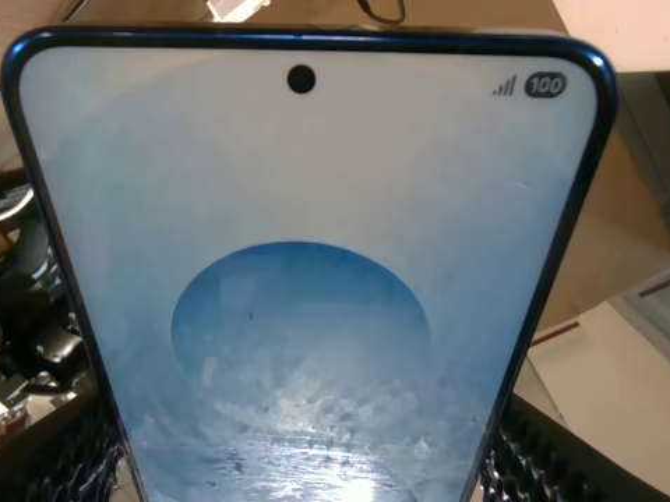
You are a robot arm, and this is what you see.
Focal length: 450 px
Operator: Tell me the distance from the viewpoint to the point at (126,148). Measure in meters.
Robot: 0.065 m
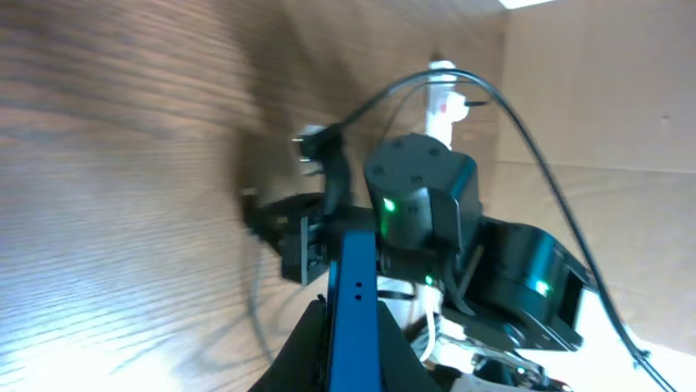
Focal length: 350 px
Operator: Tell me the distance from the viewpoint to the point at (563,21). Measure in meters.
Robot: 0.868 m
